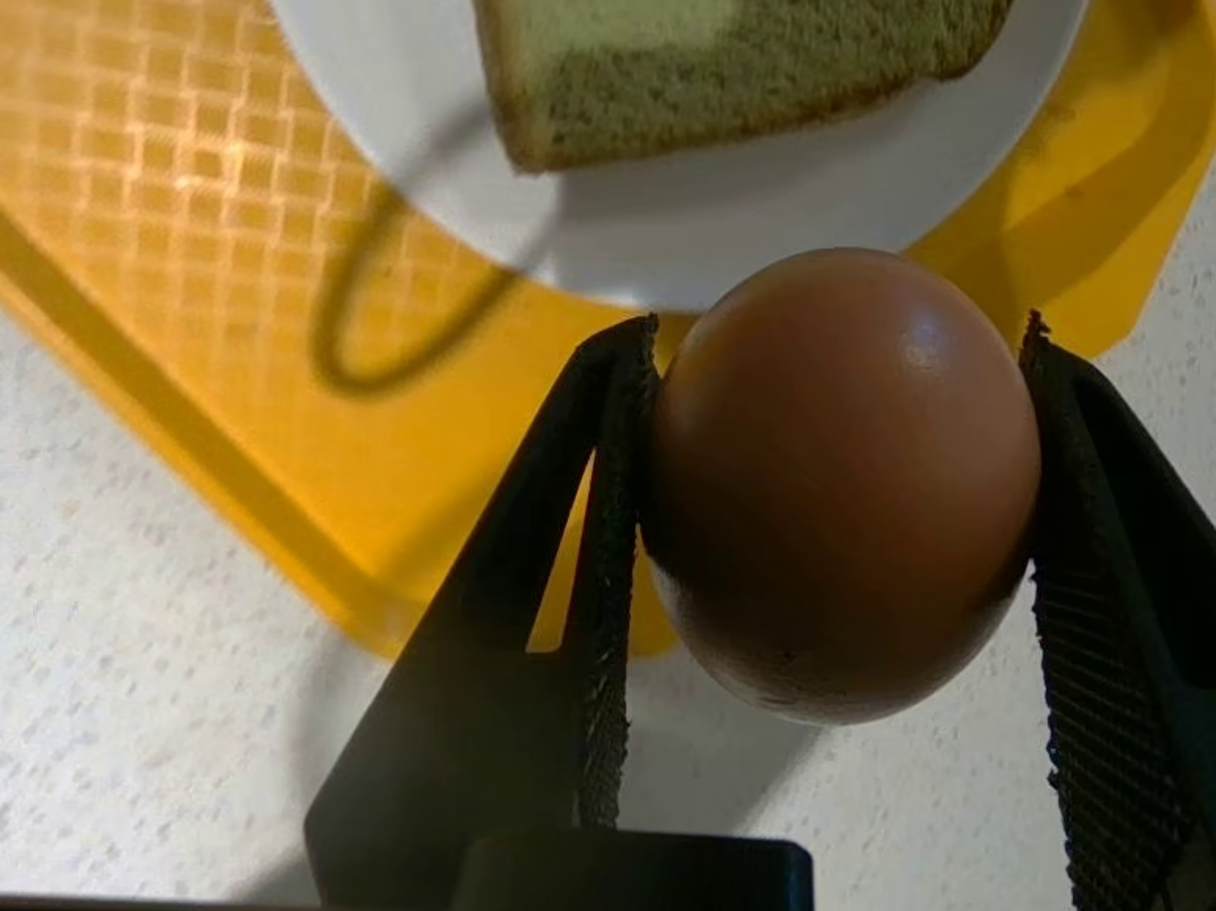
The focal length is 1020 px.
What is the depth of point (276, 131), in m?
0.24
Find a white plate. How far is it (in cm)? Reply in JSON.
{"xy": [639, 233], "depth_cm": 25.6}
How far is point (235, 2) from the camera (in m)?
0.23
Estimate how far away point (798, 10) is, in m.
0.23
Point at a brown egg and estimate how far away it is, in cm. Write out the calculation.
Location: (840, 430)
Opposite edges: (650, 469), (1033, 503)
Size in pixels = sqrt((1033 - 650)^2 + (503 - 469)^2) = 385 px
Real size: about 3.7 cm
Distance = focal length * real size / size in pixels = 1020 * 3.7 / 385 = 9.8 cm
